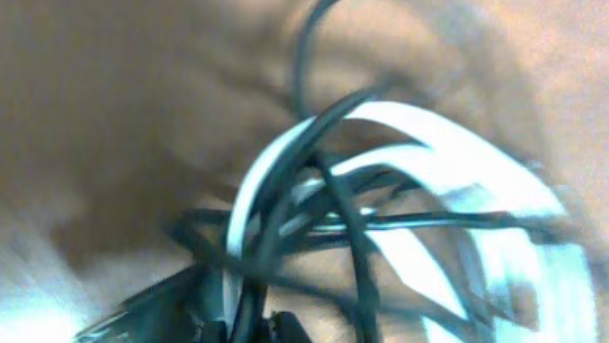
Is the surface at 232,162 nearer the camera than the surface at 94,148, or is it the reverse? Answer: the surface at 94,148
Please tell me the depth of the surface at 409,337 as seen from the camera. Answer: 19.6 centimeters
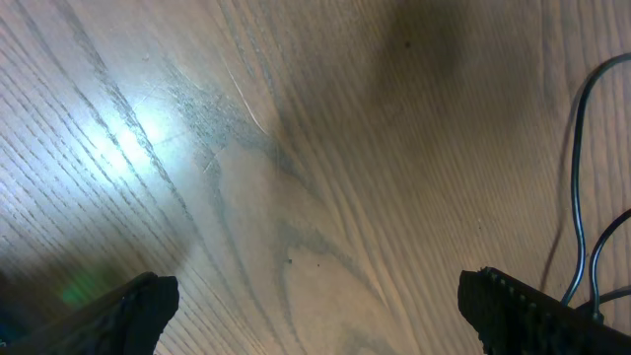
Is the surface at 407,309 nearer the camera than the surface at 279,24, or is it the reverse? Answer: the surface at 279,24
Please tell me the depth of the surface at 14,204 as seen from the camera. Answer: 18.4 centimeters
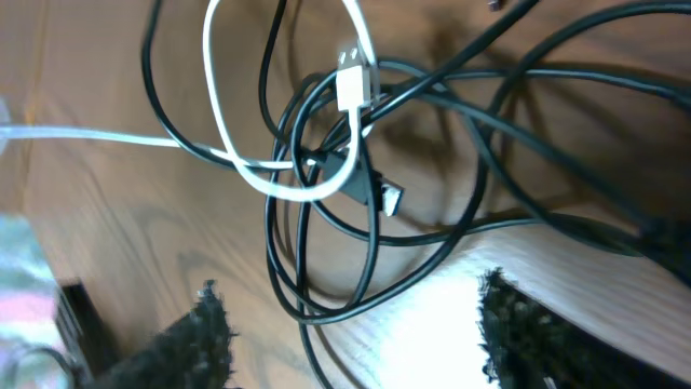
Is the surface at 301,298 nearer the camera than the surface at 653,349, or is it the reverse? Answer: the surface at 653,349
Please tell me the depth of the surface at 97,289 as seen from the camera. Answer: 43.6 centimeters
